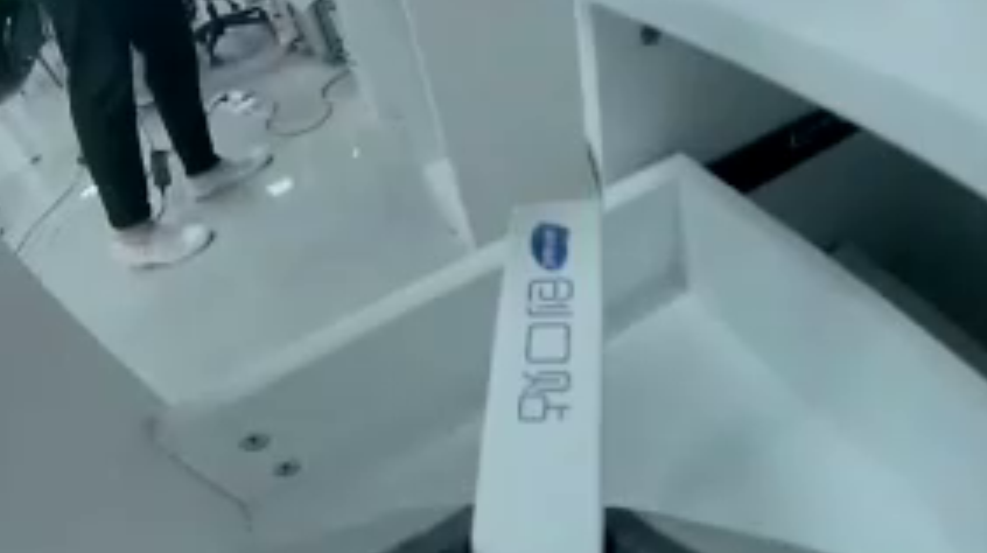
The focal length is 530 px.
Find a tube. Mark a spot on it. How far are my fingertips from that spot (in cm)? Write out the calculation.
Where the fingertips would meet: pixel (516, 497), depth ≈ 10.7 cm
Tube: pixel (540, 379), depth ≈ 10.9 cm
Forward = object depth - fingertip depth = 10.9 - 10.7 = 0.2 cm
Right of the fingertips ≈ 0.5 cm
Down from the fingertips ≈ -2.5 cm
Straight-line distance = √(forward² + right² + down²) = √(0.2² + 0.5² + (-2.5)²) = 2.6 cm
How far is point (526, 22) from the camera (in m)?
0.844
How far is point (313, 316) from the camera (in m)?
1.122
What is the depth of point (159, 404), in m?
0.216
